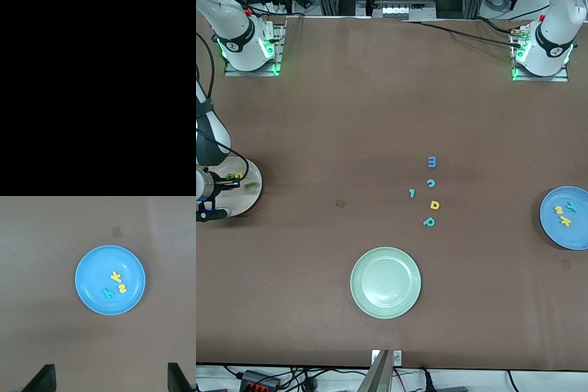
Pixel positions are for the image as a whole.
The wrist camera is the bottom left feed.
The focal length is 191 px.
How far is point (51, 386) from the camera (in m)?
0.143
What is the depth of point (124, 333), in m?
0.585
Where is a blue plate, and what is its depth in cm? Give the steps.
Position in the image: (91, 271)
Opposite edges: (75, 280), (145, 280)
Span in pixels = 145 − 75 = 70 px
True span ≈ 19.9 cm
Distance from the camera = focal length × true span / span in pixels = 191 × 19.9 / 70 = 54.3 cm
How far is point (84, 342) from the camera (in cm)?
58.9
